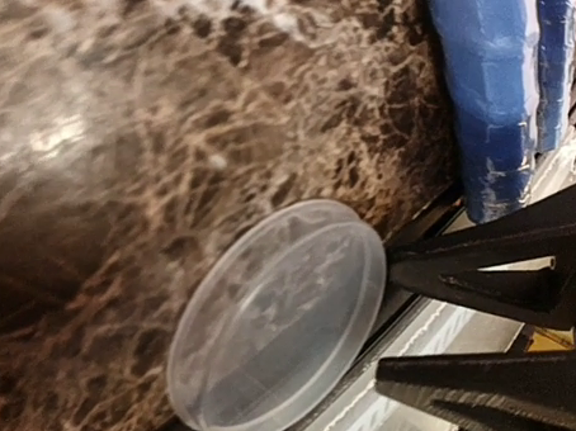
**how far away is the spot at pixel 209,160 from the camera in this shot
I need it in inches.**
I'd say 2.7 inches.

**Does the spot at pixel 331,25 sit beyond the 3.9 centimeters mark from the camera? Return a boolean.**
True

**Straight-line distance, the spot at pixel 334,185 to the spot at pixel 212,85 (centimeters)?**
It comes to 4.2 centimeters.

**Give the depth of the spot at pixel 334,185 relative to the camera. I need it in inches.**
3.8 inches or so.

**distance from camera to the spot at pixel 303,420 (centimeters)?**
13.8 centimeters, roughly.

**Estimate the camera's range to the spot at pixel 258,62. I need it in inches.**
2.7 inches or so.

